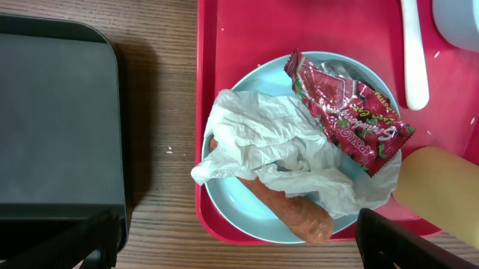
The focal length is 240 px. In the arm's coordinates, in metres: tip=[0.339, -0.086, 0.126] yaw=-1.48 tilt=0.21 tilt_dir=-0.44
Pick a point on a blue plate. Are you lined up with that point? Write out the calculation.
Blue plate: at (243, 210)
Where the gripper would land: (226, 149)
Offset right in the picture ~ 0.019 m
Offset up in the picture ~ -0.080 m
Picture right, in the arm's axes = (cos(yaw), sin(yaw)) = (cos(-1.48), sin(-1.48)) = (0.091, -0.996)
Picture up, in the arm's axes = (-sin(yaw), cos(yaw)) = (0.996, 0.091)
Move = offset right * picture right + offset up * picture up = 0.019 * (0.091, -0.996) + (-0.080) * (0.996, 0.091) = (-0.078, -0.026) m
Target = tip + move = (0.339, -0.086) + (-0.078, -0.026) = (0.261, -0.112) m
Distance to move = sqrt((-0.078)**2 + (-0.026)**2) = 0.082 m
Lined up (within 0.02 m)? 0.082 >= 0.02, so no
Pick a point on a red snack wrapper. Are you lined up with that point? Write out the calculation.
Red snack wrapper: at (360, 122)
Where the gripper would land: (226, 149)
Offset right in the picture ~ 0.121 m
Offset up in the picture ~ 0.011 m
Picture right, in the arm's axes = (cos(yaw), sin(yaw)) = (cos(-1.48), sin(-1.48)) = (0.091, -0.996)
Picture up, in the arm's axes = (-sin(yaw), cos(yaw)) = (0.996, 0.091)
Move = offset right * picture right + offset up * picture up = 0.121 * (0.091, -0.996) + 0.011 * (0.996, 0.091) = (0.022, -0.120) m
Target = tip + move = (0.339, -0.086) + (0.022, -0.120) = (0.361, -0.206) m
Distance to move = sqrt(0.022**2 + (-0.120)**2) = 0.122 m
Lined up (within 0.02 m)? 0.122 >= 0.02, so no
